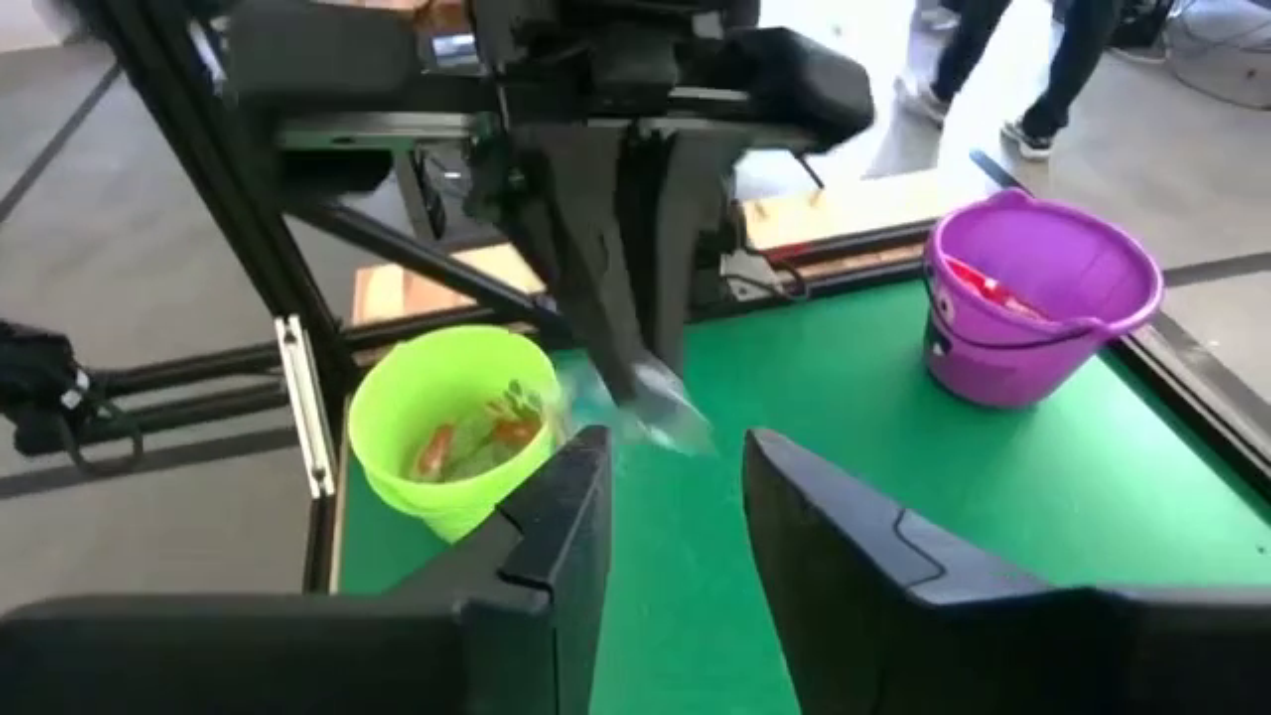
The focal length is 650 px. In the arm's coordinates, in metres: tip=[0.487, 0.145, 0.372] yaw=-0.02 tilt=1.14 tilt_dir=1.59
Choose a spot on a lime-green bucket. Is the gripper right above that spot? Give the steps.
Lime-green bucket: at (447, 370)
Where the gripper would land: below the image
Gap right in the image ~ -0.182 m
Gap up in the image ~ 0.289 m
Image right, in the arm's axes = (cos(yaw), sin(yaw)) = (cos(-0.02), sin(-0.02)) = (1.000, -0.020)
Image up, in the arm's axes = (-sin(yaw), cos(yaw)) = (0.020, 1.000)
Move = gap right * image right + gap up * image up = -0.182 * (1.000, -0.020) + 0.289 * (0.020, 1.000) = (-0.176, 0.293) m
New position = tip + move = (0.487, 0.145) + (-0.176, 0.293) = (0.311, 0.438) m
Length of the move = sqrt((-0.176)**2 + 0.293**2) = 0.342 m
Lined up (within 0.02 m)? 0.342 >= 0.02, so no
